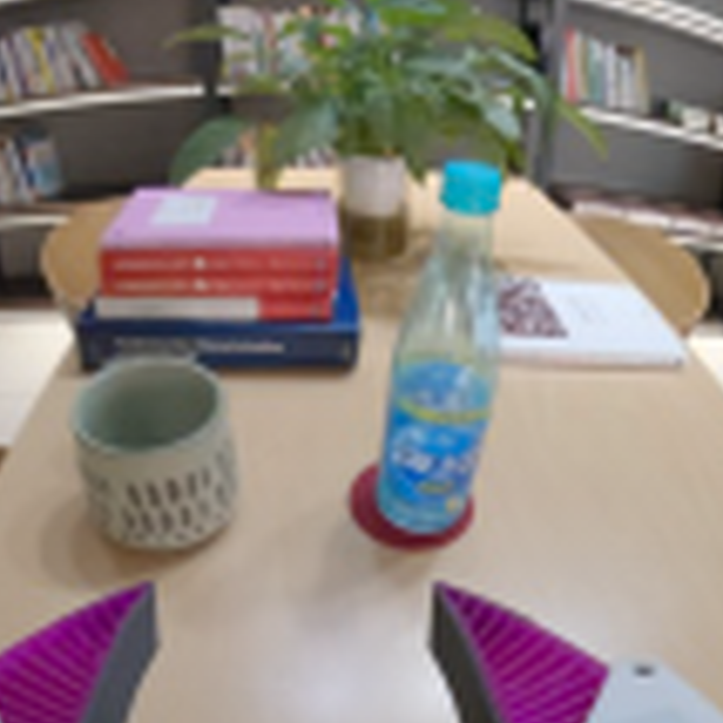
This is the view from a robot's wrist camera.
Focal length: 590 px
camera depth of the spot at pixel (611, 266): 79.9 cm
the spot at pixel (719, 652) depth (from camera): 29.5 cm
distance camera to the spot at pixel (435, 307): 30.4 cm
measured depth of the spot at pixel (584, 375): 55.3 cm
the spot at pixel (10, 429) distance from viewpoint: 149.8 cm
